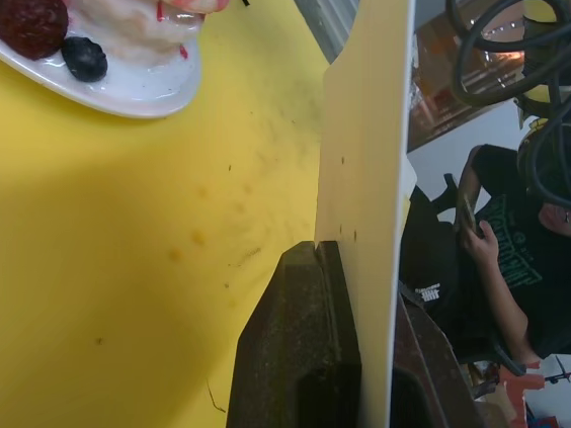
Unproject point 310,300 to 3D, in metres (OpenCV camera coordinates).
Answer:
(0.004, 0.014, 0.066)

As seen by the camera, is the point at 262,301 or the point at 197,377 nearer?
the point at 262,301

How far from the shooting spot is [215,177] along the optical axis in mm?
189

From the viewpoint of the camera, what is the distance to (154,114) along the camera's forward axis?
157 mm

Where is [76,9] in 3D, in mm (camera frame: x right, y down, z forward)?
(-67, -65, 130)

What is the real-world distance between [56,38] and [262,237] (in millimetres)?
117

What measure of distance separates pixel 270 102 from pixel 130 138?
13.6 centimetres

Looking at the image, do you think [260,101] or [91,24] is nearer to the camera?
[91,24]

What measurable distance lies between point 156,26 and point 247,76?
12.1 cm

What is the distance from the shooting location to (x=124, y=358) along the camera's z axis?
11.6cm

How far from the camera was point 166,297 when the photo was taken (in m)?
0.136

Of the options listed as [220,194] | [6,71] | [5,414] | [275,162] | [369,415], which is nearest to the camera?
[369,415]

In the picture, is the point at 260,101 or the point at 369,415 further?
the point at 260,101

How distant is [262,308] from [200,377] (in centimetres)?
7.9

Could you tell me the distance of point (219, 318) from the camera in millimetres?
151

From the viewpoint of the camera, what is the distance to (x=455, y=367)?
0.198ft

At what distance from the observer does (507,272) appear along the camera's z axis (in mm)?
937

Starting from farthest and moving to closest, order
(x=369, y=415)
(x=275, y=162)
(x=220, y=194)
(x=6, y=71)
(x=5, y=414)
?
(x=275, y=162)
(x=220, y=194)
(x=6, y=71)
(x=5, y=414)
(x=369, y=415)

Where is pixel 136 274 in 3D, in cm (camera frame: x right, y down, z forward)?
(-4.9, 2.0, 13.1)

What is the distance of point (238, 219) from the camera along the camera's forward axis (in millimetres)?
190

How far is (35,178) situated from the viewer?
0.120m

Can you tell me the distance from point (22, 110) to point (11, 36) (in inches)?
0.91

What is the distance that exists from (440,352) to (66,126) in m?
0.135
